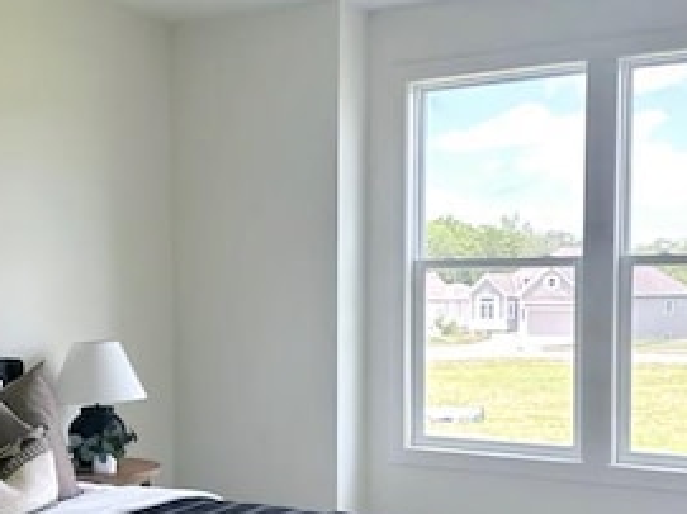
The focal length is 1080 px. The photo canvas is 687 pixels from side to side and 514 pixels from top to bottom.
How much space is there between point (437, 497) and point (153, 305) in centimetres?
182

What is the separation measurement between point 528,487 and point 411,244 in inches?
54.3

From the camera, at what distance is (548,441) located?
17.5ft

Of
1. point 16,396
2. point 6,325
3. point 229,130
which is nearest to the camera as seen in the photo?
point 16,396

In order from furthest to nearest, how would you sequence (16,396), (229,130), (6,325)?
(229,130)
(6,325)
(16,396)

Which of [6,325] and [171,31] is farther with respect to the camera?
[171,31]

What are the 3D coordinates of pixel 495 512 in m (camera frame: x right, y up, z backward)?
(0.76, -1.28, -5.38)

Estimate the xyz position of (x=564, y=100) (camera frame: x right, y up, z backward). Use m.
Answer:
(1.05, 0.75, -5.38)

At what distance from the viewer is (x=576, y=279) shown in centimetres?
529

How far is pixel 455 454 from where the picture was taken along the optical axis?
5.50m

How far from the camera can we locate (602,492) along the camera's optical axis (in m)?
5.15

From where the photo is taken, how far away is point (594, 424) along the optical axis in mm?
5185

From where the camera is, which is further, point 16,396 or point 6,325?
point 6,325

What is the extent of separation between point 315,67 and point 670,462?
8.45 ft

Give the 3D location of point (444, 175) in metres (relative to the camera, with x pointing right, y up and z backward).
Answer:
(0.52, 0.41, -5.70)

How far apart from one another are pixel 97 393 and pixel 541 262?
2.24 meters

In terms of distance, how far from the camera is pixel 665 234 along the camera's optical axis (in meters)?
5.14

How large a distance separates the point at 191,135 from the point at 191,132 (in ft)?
0.05

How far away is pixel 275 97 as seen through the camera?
567 centimetres

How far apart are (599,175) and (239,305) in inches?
76.1

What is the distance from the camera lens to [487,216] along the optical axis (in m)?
5.56

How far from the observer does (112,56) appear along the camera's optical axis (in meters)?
5.55
